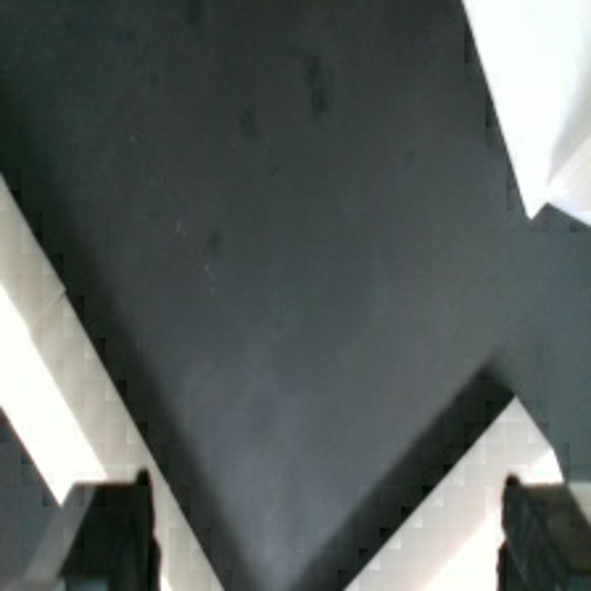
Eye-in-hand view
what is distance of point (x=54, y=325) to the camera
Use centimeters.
Roughly 17.7 cm from the viewpoint.

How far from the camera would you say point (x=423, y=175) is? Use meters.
0.187 m from the camera.

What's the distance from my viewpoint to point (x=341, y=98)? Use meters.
0.180 m or so.

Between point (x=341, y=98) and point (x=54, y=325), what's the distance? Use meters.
Roughly 0.134 m in a straight line.

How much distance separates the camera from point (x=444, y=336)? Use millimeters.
200 mm.

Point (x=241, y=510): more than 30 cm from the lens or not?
No.

